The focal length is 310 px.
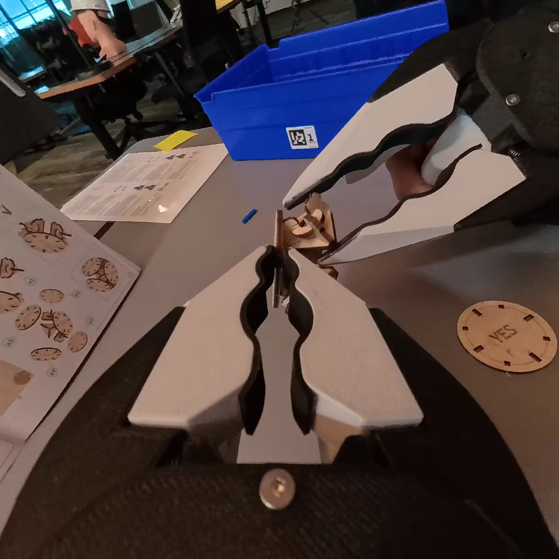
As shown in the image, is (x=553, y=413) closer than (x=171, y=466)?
No

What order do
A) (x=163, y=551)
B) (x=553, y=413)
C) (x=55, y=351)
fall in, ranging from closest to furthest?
(x=163, y=551), (x=553, y=413), (x=55, y=351)

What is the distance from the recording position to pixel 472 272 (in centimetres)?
23.6

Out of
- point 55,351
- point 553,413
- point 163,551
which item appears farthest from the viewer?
point 55,351

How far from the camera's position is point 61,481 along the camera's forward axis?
0.180 ft

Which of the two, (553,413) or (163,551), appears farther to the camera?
(553,413)

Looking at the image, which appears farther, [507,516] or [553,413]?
[553,413]

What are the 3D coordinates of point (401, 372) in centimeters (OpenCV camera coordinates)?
(3.0, 2.3, 7.5)

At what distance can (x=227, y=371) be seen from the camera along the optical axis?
7.5 cm

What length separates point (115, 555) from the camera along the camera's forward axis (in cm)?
4.3

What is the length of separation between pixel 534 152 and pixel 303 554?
183 mm

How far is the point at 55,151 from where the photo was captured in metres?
3.729

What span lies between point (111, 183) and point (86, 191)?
0.052 metres

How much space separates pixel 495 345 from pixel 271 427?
15.4cm

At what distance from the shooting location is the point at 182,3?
68.22 inches

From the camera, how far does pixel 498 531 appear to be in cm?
4.5

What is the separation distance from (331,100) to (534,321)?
11.58 inches

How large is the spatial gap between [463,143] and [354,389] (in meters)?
0.159

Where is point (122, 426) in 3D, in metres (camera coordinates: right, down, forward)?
(-0.032, 0.030, 0.063)

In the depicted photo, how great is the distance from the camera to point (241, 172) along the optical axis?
458 mm

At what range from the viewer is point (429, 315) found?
8.77 inches

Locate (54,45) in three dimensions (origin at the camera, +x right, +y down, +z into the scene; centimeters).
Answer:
(-135.8, -141.1, 186.1)

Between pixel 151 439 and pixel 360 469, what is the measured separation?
40 millimetres
